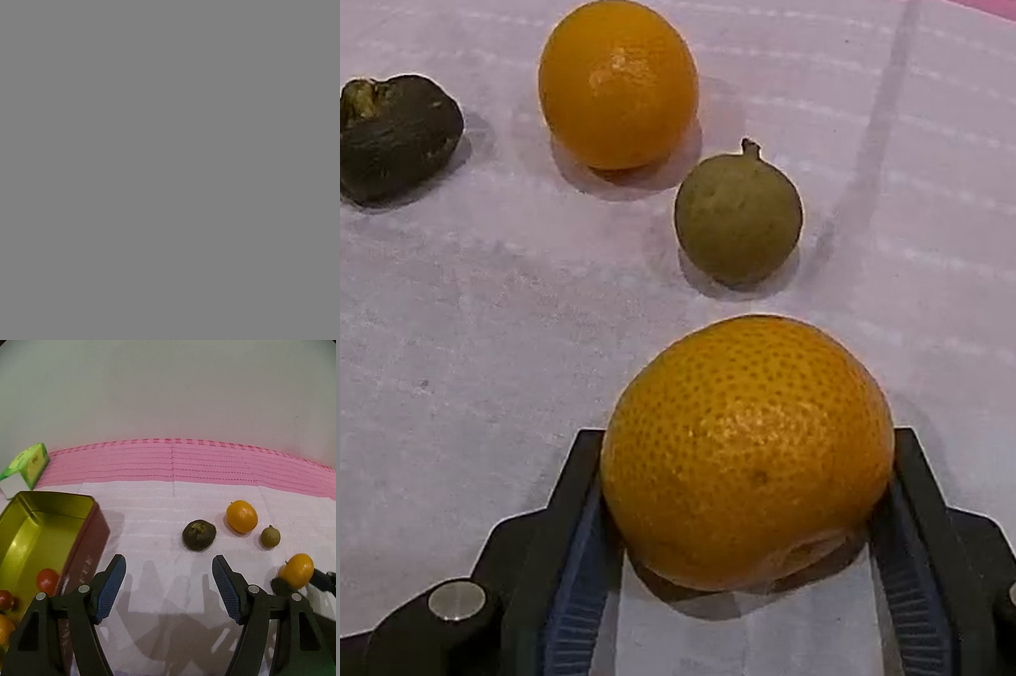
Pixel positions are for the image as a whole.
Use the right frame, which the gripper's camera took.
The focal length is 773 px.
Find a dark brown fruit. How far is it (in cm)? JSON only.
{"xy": [390, 154], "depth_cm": 16.0}
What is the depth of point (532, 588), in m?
0.08
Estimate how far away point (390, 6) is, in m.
0.23
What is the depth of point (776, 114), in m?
0.18
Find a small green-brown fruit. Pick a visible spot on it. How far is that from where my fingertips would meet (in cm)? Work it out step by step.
Where the fingertips would meet: pixel (750, 471), depth ≈ 12.9 cm
Small green-brown fruit: pixel (738, 217), depth ≈ 14.0 cm
Forward = object depth - fingertip depth = 14.0 - 12.9 = 1.1 cm
Right of the fingertips ≈ -0.2 cm
Down from the fingertips ≈ -4.4 cm
Straight-line distance = sqrt(forward^2 + right^2 + down^2) = sqrt(1.1^2 + (-0.2)^2 + (-4.4)^2) = 4.5 cm
